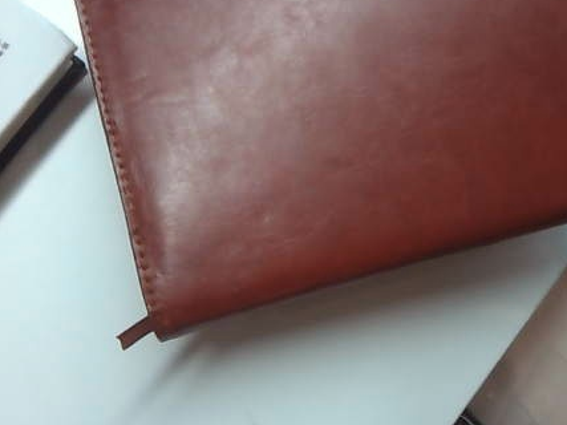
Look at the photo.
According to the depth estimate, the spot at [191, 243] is 19 centimetres from the camera.
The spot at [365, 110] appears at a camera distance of 21 centimetres.
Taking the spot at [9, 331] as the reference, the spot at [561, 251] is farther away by 6 centimetres.
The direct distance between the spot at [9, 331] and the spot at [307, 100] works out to 14 centimetres.
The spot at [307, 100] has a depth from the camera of 20 centimetres.
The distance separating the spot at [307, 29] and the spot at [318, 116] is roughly 3 centimetres.
